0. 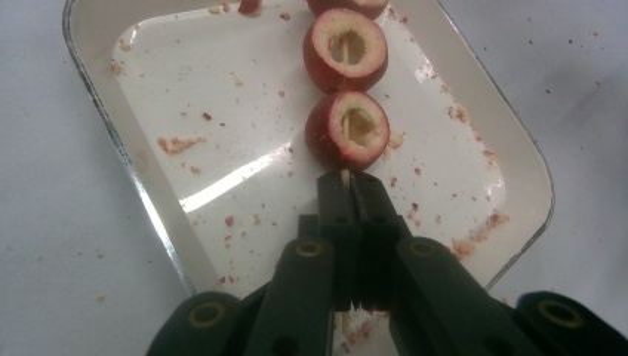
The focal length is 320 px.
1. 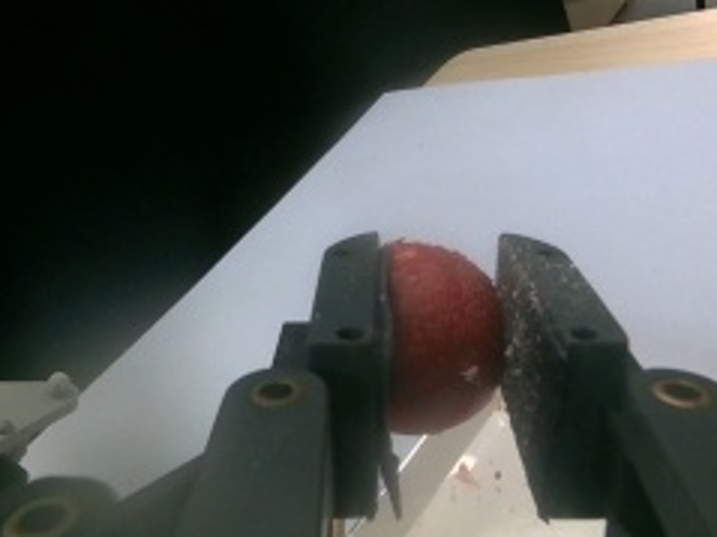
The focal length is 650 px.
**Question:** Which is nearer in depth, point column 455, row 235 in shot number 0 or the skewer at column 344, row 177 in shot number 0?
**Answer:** The skewer at column 344, row 177 in shot number 0.

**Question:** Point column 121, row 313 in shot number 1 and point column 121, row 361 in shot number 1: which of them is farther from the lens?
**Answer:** Point column 121, row 313 in shot number 1.

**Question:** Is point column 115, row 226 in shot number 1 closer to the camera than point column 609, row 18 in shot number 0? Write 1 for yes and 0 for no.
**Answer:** 0

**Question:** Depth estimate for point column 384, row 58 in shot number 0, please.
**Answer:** About 9.9 centimeters.

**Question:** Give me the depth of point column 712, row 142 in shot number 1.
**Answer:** About 32.0 centimeters.

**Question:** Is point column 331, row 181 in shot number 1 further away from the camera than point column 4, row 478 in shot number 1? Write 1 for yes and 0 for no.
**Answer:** 1

